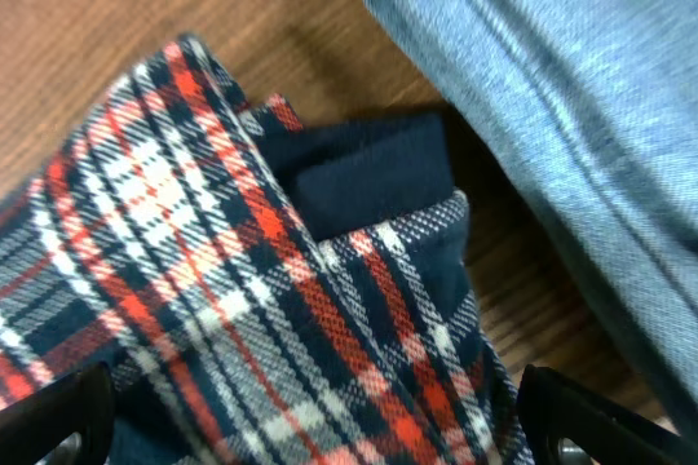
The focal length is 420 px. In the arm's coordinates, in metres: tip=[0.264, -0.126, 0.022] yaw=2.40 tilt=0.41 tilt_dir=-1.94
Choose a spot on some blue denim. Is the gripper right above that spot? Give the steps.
Blue denim: at (593, 85)
Where the gripper would land: (326, 384)
Gap right in the image ≈ 0.049 m
Gap up in the image ≈ 0.061 m
Image right, in the arm's axes = (cos(yaw), sin(yaw)) = (cos(2.40), sin(2.40)) = (-0.737, 0.675)
Image up, in the arm's axes = (-sin(yaw), cos(yaw)) = (-0.675, -0.737)
Move = gap right × image right + gap up × image up = 0.049 × (-0.737, 0.675) + 0.061 × (-0.675, -0.737) = (-0.077, -0.012) m
New position = tip + move = (0.264, -0.126) + (-0.077, -0.012) = (0.187, -0.138) m
Length of the move = √((-0.077)² + (-0.012)²) = 0.078 m
Lined up (within 0.02 m)? 0.078 ≥ 0.02, so no
